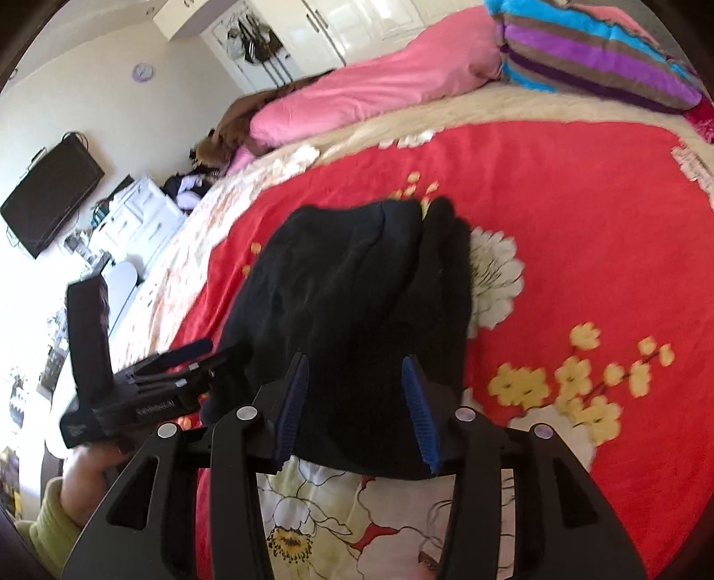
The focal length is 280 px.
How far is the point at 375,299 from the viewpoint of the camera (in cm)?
16.6

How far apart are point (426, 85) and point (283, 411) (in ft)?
2.39

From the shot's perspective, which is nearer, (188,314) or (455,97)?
(188,314)

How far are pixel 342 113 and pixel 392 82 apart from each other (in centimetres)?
17.1

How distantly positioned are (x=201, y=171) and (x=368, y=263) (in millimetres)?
2294

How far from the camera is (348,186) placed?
393 millimetres

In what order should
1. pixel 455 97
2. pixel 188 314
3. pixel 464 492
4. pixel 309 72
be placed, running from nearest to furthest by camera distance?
1. pixel 464 492
2. pixel 188 314
3. pixel 455 97
4. pixel 309 72

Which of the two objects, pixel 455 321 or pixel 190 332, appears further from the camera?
pixel 190 332

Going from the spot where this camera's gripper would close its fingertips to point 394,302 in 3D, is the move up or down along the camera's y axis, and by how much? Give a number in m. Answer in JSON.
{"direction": "up", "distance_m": 0.031}

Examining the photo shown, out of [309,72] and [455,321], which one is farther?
[309,72]

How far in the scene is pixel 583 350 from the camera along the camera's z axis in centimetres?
13.4

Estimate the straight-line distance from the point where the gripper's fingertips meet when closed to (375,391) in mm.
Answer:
30

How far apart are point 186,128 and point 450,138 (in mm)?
2580

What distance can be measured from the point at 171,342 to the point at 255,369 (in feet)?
1.12

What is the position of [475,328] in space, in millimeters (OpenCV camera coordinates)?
(89, 25, 187)

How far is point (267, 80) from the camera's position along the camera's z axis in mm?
2384

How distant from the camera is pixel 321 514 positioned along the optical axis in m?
0.14

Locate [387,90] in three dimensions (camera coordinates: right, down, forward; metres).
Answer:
(0.085, -0.519, 0.556)

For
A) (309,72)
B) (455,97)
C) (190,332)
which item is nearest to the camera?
(190,332)

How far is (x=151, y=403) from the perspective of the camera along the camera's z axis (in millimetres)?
119

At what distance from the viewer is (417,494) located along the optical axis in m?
0.13

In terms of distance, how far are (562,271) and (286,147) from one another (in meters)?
0.93

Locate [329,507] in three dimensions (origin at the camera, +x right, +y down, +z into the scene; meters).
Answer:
(-0.017, 0.147, 0.147)

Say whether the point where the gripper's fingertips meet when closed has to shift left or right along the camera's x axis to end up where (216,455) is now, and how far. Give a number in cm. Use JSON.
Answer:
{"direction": "left", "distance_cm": 3.7}

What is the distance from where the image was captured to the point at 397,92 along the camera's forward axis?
55.0 cm

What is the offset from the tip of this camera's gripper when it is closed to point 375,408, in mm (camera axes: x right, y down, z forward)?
(11, 28, 17)

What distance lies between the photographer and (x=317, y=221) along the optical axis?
26.0cm
